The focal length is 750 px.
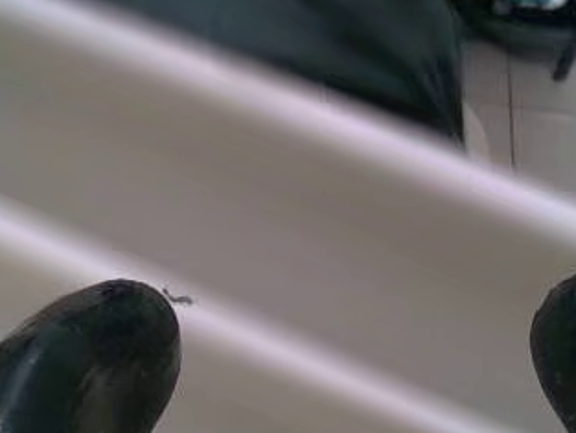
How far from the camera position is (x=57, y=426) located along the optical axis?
0.06 m

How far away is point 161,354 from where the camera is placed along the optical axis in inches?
3.72

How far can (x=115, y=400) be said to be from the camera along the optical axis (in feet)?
0.26

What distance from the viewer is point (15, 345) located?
0.07m

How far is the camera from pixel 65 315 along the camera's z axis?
0.258ft

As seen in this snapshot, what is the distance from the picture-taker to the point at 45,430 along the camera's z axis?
6.3 cm
